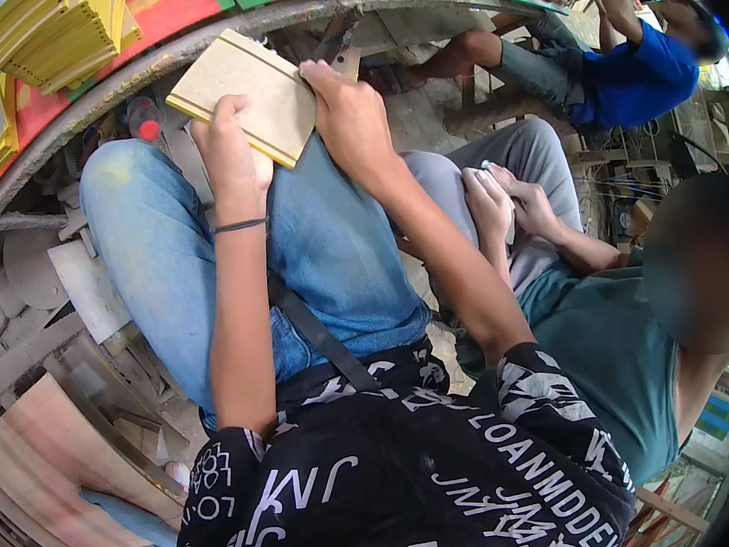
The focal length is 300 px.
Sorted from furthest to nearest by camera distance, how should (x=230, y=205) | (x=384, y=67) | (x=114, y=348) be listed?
(x=384, y=67) > (x=114, y=348) > (x=230, y=205)

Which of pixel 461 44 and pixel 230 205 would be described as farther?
pixel 461 44

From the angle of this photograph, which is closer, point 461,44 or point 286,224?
point 286,224

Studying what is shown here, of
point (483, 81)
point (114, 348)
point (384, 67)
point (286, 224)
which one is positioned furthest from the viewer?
point (483, 81)

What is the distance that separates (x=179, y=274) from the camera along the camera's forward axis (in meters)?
0.251

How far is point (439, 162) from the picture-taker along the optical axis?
1.447ft

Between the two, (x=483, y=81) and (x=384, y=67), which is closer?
(x=384, y=67)

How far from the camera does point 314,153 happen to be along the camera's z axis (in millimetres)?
287

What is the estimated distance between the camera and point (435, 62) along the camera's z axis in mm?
696

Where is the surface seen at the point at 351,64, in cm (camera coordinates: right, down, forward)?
(-1.9, -48.7, 57.3)

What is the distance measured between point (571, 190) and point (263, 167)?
0.651 metres

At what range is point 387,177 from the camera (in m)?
0.257

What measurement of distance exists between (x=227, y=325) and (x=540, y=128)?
0.699 m

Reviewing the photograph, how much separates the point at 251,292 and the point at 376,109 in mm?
205

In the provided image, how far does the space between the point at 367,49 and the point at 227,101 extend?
57.7 cm

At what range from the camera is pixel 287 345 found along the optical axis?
33.8 centimetres

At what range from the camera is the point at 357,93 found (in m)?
0.229

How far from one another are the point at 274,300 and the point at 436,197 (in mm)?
274

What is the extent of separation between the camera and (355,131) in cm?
23.8

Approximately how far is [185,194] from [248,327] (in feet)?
0.529

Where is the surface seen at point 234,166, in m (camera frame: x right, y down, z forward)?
(-0.101, -0.086, 0.211)

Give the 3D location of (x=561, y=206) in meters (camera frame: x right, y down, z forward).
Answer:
(0.439, -0.145, 0.546)

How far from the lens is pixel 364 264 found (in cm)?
32.4
